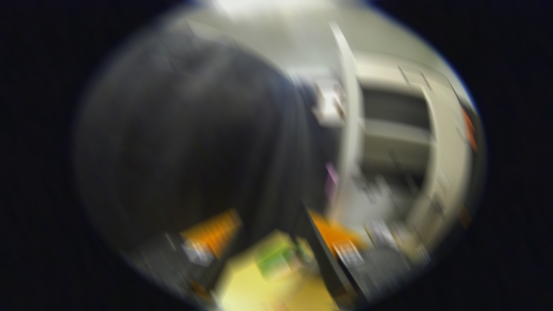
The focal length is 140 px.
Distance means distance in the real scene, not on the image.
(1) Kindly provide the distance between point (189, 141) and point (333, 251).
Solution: 50.3 centimetres
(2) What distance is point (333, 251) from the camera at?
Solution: 6.5 centimetres
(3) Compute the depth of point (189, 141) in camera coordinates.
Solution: 41.0 centimetres
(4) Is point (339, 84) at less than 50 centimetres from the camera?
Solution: No
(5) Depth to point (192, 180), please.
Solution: 43.2 centimetres
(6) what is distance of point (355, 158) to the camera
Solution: 11.5 centimetres
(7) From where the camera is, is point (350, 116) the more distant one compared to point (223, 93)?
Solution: No
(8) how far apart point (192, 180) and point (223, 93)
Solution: 41.6 centimetres
